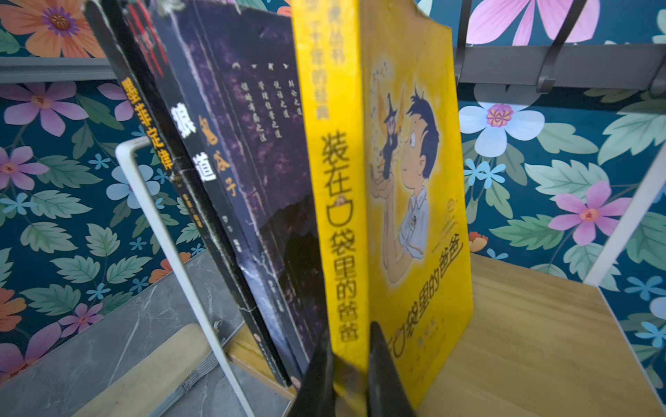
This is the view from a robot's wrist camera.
By what amount is the spot at (159, 282) deeper than the spot at (232, 239)?
15.7 inches
So how far away from us is the spot at (279, 344) in this picture?
5.3 inches
What's the distance between the spot at (74, 146) and the spot at (559, 394)?
27.7 inches
